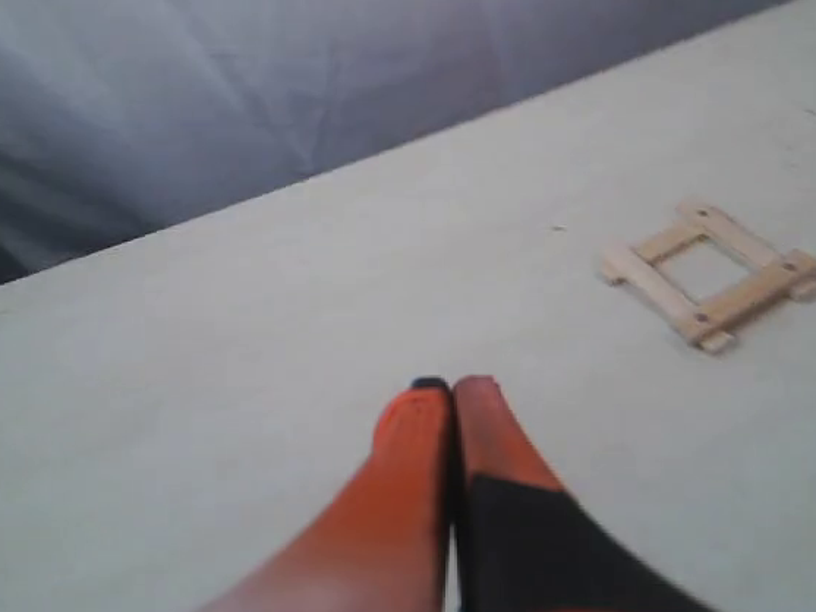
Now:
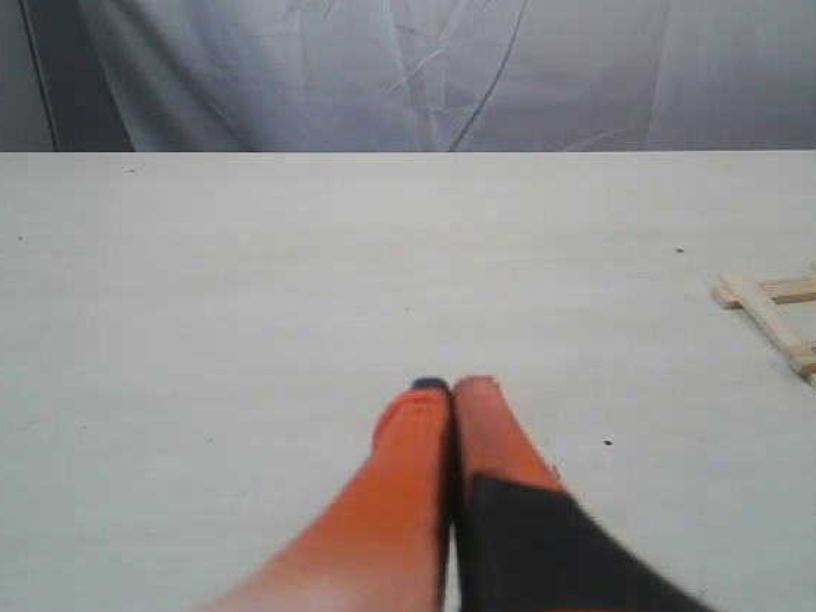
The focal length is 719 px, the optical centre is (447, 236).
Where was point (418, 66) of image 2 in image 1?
[248, 87]
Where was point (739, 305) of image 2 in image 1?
[622, 280]
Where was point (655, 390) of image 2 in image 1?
[567, 409]
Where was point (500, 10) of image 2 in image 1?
[312, 7]
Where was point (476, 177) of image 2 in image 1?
[345, 203]
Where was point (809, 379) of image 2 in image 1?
[702, 347]
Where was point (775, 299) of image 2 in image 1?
[652, 262]
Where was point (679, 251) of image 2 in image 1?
[556, 229]
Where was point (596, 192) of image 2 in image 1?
[465, 181]
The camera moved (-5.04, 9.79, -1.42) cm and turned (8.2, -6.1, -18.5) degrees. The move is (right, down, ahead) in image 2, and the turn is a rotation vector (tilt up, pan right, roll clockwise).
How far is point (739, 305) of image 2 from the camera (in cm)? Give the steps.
In image 1: (622, 280)
Lens distortion: small
With the camera's turn undone = (622, 280) rotated by (-8.2, 6.1, 18.5) degrees = (668, 456)
Parallax in y = 456 - 305 = 151 px
Pixels from centre = 456 - 236 = 220 px
Depth = (focal length * move down - pixels from centre * move ahead) / parallax = (719 * 9.79 - 220 * (-1.42)) / 151 = (7039.01 - (-312.4)) / 151 = 7351.41 / 151 = 48.7 cm
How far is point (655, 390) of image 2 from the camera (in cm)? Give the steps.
In image 1: (567, 409)
Lens distortion: small
With the camera's turn undone = (567, 409) rotated by (-8.2, 6.1, 18.5) degrees = (571, 570)
Parallax in y = 570 - 390 = 180 px
Pixels from centre = 570 - 236 = 334 px
Depth = (focal length * move down - pixels from centre * move ahead) / parallax = (719 * 9.79 - 334 * (-1.42)) / 180 = (7039.01 - (-474.28)) / 180 = 7513.29 / 180 = 41.7 cm
